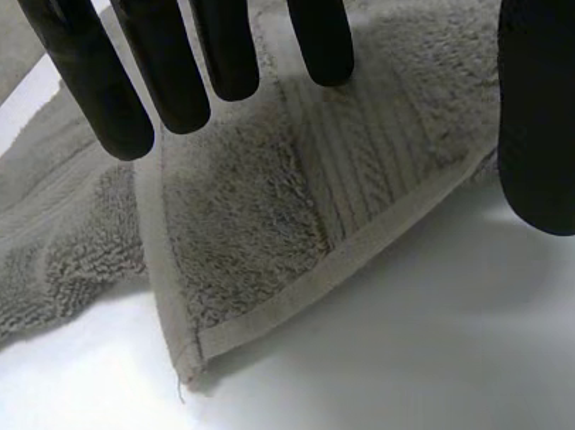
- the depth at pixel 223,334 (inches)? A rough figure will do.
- Approx. 7 in
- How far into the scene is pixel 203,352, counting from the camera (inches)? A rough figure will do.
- Approx. 7 in
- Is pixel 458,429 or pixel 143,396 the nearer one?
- Pixel 458,429
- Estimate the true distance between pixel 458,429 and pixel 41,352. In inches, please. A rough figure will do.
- Approx. 7 in
